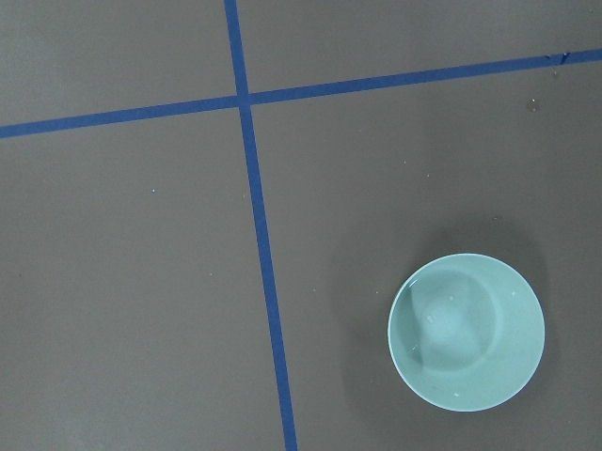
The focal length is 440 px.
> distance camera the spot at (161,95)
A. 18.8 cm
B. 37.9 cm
B
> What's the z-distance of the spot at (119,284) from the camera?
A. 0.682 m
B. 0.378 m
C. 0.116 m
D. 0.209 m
B
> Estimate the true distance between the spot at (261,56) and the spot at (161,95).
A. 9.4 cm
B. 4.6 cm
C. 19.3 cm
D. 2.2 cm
A
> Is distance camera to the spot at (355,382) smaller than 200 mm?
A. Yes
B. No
B
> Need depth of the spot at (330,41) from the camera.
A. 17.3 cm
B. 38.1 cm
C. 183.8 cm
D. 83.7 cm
B
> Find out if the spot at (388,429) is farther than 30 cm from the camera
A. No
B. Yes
B
